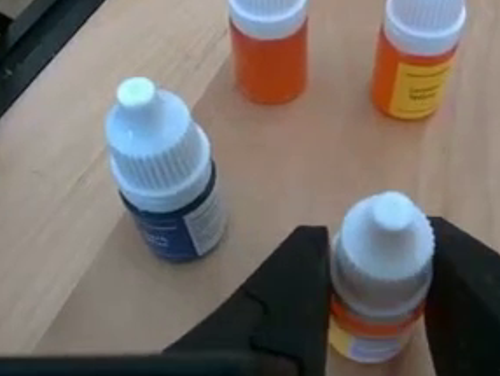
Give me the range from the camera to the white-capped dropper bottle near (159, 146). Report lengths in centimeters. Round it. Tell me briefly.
The white-capped dropper bottle near (159, 146) sits 9 centimetres from the camera.
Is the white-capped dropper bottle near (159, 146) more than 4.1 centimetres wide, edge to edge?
Nope
